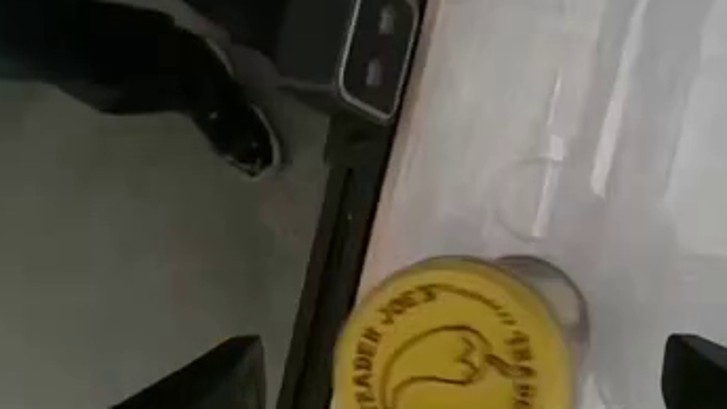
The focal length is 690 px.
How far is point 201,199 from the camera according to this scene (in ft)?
3.15

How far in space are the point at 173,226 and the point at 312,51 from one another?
803 millimetres

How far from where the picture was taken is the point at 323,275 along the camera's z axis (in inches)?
10.21

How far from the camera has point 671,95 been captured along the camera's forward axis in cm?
22.1

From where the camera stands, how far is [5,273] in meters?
1.08

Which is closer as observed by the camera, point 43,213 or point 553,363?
point 553,363

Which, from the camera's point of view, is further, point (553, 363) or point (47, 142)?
point (47, 142)

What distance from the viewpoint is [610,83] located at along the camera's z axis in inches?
9.01

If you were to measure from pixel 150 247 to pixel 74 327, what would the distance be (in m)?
0.18

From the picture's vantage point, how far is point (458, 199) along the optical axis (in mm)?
244

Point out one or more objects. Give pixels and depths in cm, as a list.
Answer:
- yellow-lidded jar (454, 378): 13.2 cm

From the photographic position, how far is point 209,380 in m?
0.09

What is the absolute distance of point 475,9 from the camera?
0.813 ft

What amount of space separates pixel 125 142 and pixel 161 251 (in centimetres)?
17.2

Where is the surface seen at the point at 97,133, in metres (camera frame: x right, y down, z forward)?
(-0.388, -0.102, 1.038)

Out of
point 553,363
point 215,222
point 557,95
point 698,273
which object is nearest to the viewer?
point 553,363

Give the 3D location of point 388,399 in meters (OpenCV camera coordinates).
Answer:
(0.005, 0.039, 0.135)

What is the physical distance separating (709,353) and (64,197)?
1080 mm
